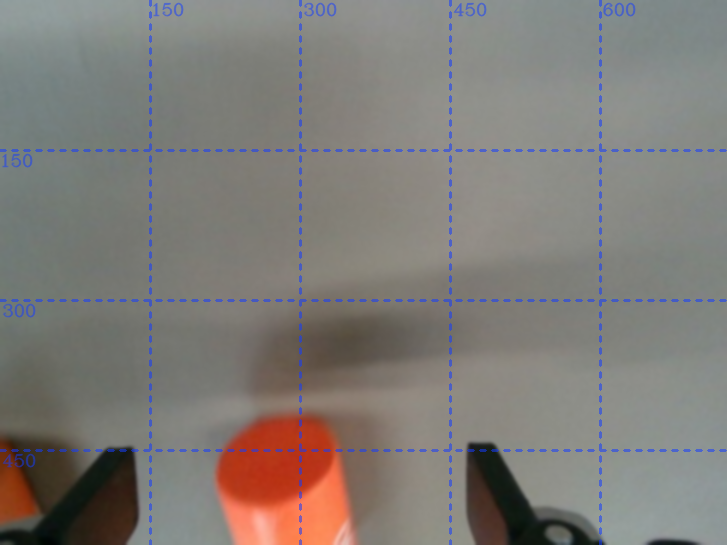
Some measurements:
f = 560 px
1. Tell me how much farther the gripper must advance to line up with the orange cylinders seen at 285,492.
29 millimetres
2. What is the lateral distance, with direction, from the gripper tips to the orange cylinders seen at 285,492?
9 millimetres left
